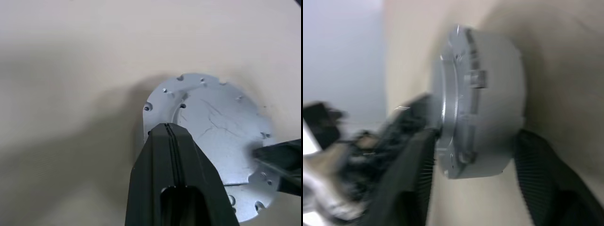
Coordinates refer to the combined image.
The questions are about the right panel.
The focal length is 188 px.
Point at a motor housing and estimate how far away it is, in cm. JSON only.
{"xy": [495, 94], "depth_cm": 7.8}
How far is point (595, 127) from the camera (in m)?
0.070
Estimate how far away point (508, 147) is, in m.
0.087
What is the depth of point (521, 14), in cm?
10.2
